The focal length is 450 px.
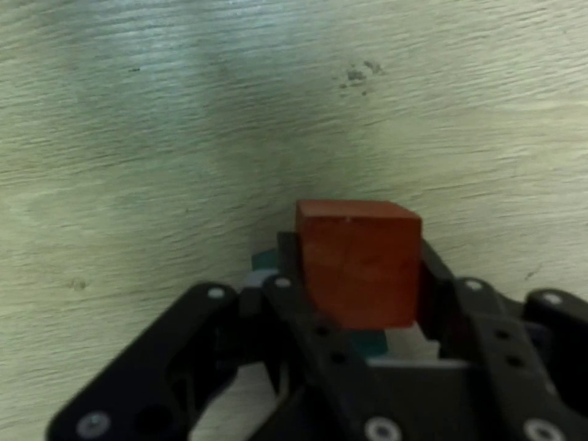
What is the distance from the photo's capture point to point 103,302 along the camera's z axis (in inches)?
9.18

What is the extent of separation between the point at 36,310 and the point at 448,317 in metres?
0.207

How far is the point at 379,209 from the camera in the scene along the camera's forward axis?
0.547 ft

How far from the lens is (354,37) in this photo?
0.739ft

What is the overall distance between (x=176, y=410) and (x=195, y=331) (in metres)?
0.022

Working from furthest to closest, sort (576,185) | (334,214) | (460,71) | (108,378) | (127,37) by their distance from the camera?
1. (576,185)
2. (460,71)
3. (127,37)
4. (334,214)
5. (108,378)

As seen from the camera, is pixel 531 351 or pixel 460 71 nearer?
pixel 531 351

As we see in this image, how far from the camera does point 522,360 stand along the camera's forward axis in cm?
9.3

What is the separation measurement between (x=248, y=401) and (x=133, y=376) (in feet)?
0.615

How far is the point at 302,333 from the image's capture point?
0.317ft

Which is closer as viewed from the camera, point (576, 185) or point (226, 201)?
point (226, 201)

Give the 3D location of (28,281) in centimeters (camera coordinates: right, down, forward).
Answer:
(-13.9, 3.2, 22.6)

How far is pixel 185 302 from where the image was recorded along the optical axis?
11.3cm

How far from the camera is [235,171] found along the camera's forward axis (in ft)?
0.754

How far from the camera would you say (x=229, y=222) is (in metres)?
0.235

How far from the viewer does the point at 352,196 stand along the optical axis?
0.241m

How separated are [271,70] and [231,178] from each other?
0.057 m

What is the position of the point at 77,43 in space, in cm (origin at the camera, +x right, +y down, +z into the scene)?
(-10.4, -8.5, 20.8)

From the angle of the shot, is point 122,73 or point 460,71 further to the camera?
point 460,71

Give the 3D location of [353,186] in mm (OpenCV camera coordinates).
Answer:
(31, -18, 241)

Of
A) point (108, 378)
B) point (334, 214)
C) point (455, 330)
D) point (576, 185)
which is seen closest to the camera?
point (108, 378)

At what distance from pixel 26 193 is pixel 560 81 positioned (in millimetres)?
280

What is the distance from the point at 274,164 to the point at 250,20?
0.070 m
